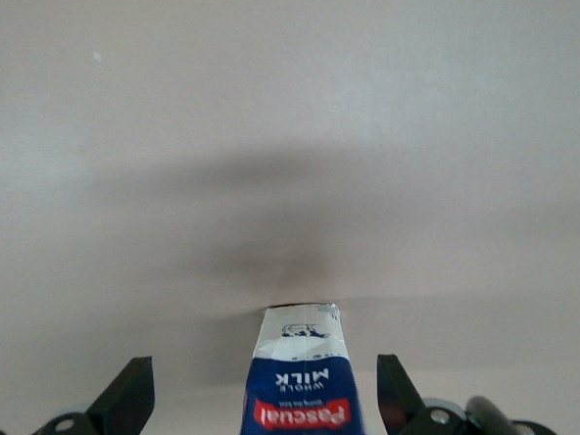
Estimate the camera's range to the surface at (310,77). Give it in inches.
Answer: 13.2 inches
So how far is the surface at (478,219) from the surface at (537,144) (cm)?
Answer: 8.1 centimetres
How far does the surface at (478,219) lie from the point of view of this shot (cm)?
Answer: 34.9 centimetres
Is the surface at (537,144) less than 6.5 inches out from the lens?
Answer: no
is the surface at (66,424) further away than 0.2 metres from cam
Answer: no
